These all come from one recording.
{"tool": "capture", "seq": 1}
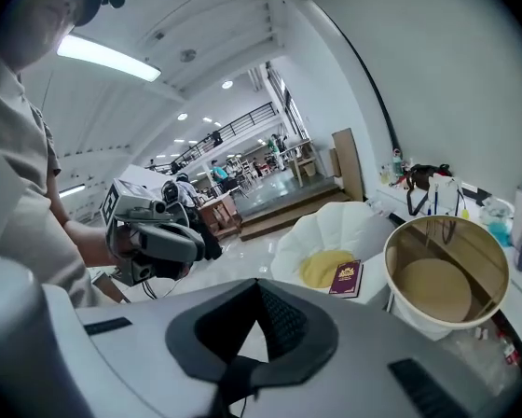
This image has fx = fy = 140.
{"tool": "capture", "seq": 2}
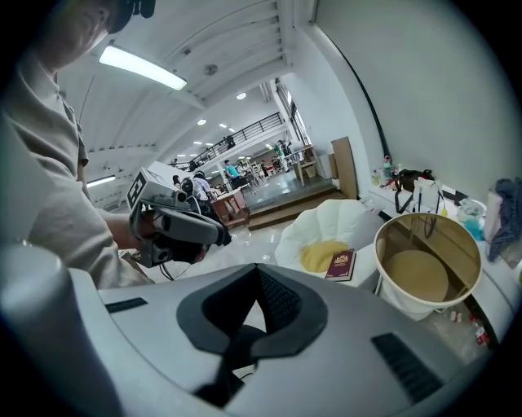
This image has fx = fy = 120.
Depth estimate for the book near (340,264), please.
2.1 feet.
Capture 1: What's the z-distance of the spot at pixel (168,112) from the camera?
7.0 feet.
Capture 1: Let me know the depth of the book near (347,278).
2.1 feet.
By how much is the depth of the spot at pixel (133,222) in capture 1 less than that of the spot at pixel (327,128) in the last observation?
5.4 feet.
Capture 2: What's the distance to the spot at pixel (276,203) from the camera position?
8.0 feet.
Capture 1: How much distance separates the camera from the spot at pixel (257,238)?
7.0 feet.
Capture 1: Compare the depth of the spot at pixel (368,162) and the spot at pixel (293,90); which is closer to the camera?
The spot at pixel (368,162).
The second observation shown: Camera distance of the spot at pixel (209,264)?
5.8 feet.
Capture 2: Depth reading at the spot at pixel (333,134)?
5.6 feet.
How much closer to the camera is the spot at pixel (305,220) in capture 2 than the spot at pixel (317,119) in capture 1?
3.3 feet.
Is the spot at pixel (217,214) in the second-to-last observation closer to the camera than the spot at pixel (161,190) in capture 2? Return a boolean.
False
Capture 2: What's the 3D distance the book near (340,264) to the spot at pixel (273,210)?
5.8 feet.
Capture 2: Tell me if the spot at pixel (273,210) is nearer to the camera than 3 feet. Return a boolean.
False
